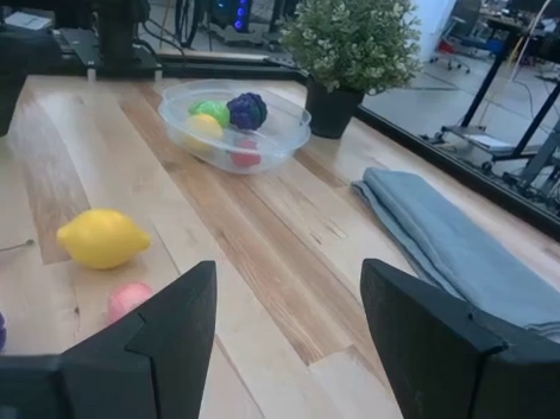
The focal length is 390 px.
Q: How wide must the gripper open to fit around the lemon seen at x=102, y=239?
A: Best guess: 4.6 cm.
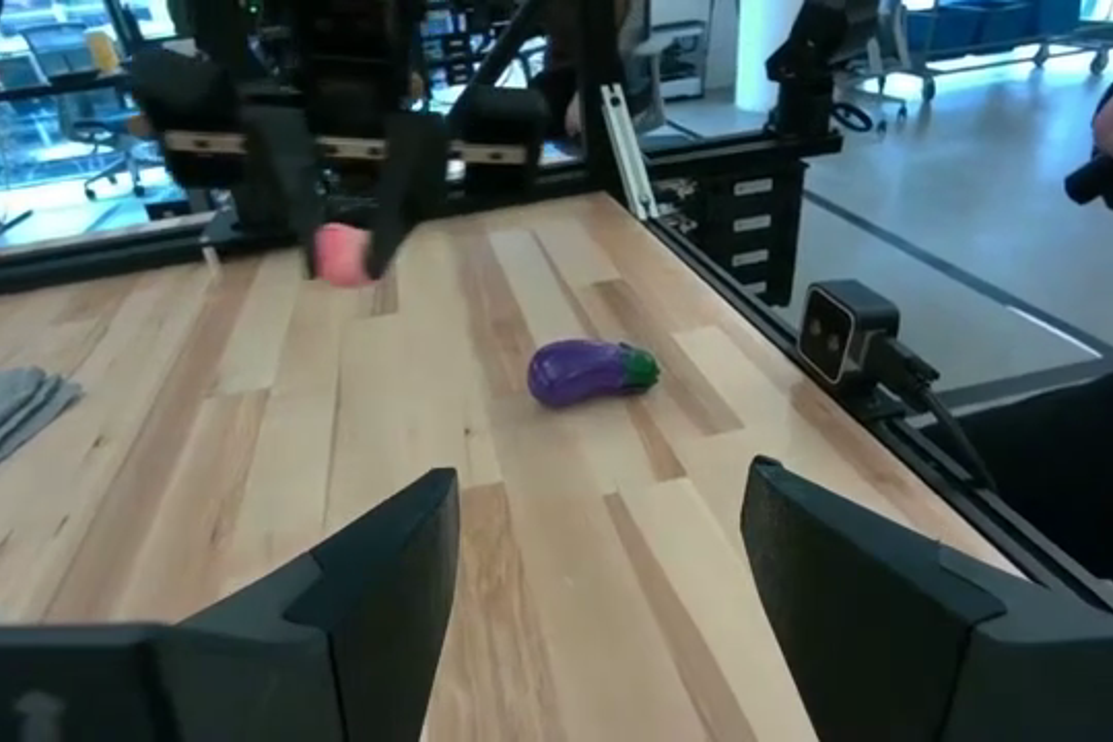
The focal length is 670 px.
Q: How wide must the gripper open to fit around the eggplant?
A: Best guess: 3.4 cm.
